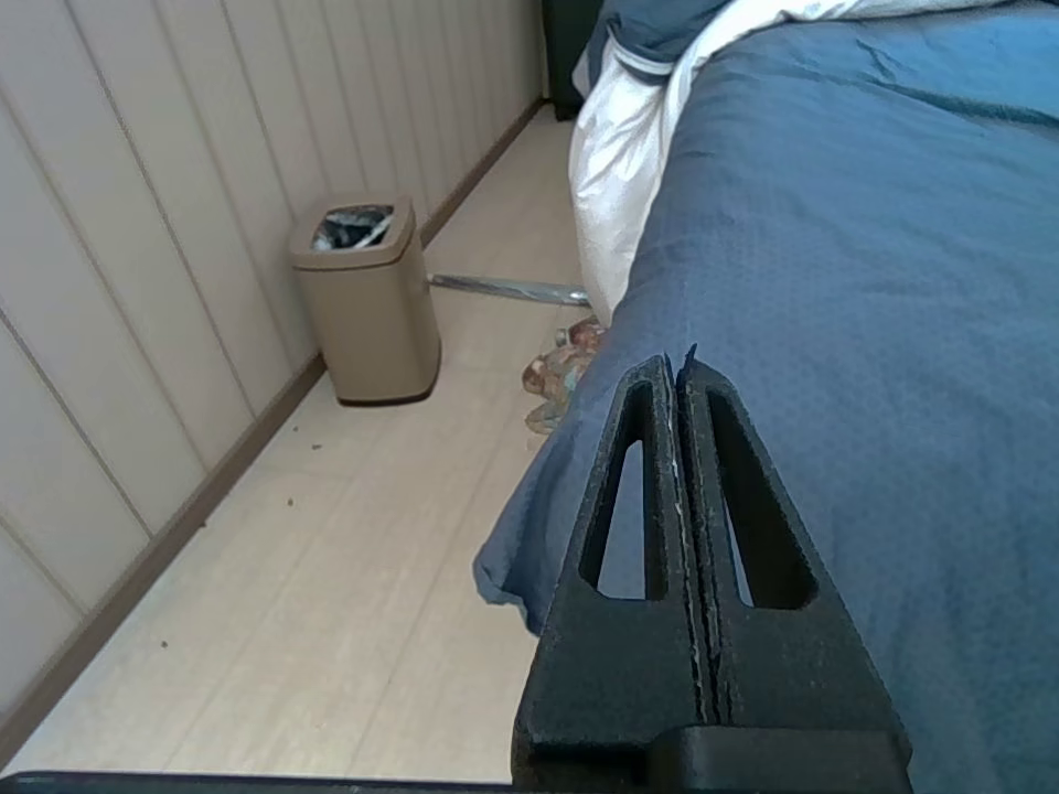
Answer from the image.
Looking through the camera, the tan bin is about 947mm away.
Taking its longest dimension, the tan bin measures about 309mm.
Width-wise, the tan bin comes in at 164mm.
